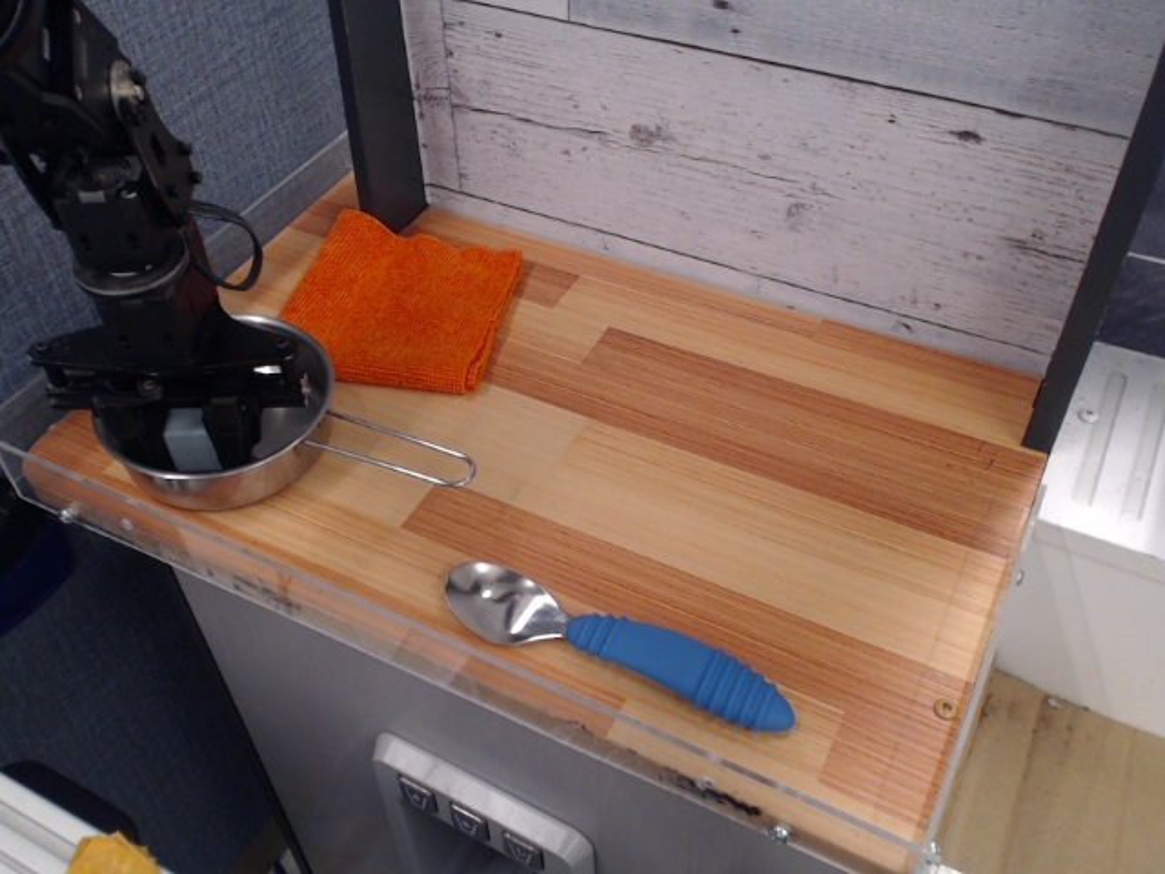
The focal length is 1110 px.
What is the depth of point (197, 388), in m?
0.444
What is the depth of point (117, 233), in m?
0.380
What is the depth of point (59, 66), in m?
0.320
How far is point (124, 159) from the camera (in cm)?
38.3
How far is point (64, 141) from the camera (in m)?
0.343
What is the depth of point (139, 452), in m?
0.456
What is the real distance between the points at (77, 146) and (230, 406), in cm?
12.1
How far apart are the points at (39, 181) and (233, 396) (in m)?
0.105
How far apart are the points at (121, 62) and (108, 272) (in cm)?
7.6
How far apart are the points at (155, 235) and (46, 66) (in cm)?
8.4
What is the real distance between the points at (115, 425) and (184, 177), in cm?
10.9
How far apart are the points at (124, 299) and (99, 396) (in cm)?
6.3
